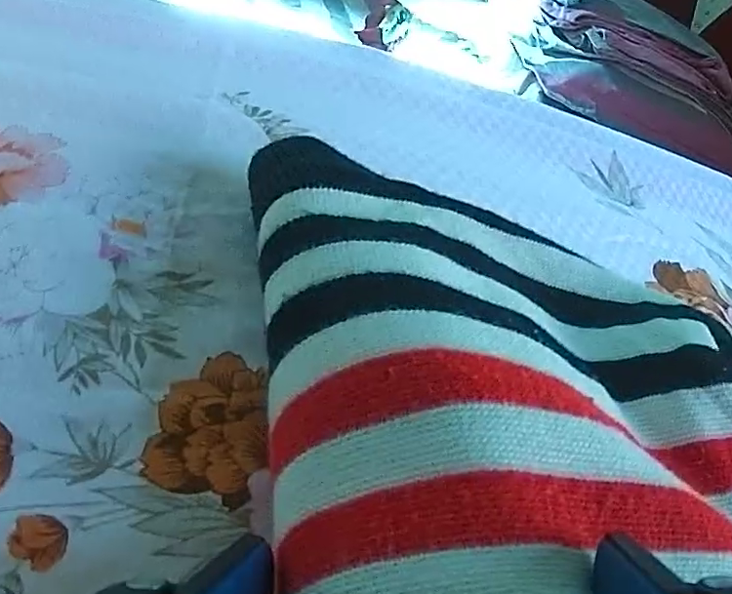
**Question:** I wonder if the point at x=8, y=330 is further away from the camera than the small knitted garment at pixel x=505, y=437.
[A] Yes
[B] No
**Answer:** [A]

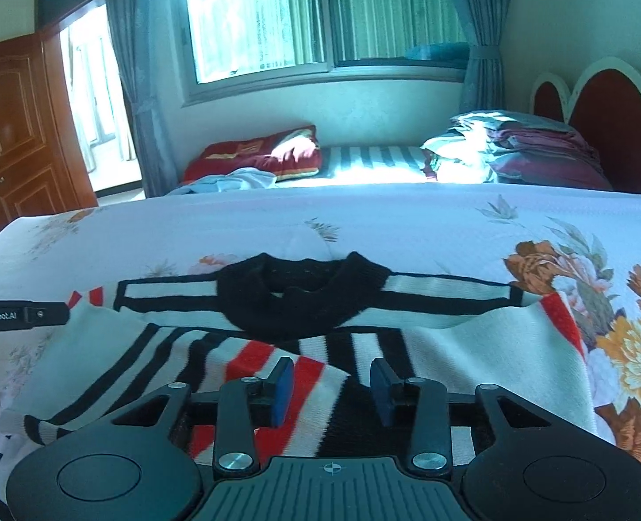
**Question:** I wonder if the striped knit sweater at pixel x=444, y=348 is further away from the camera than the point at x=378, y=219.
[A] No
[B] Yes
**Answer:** [A]

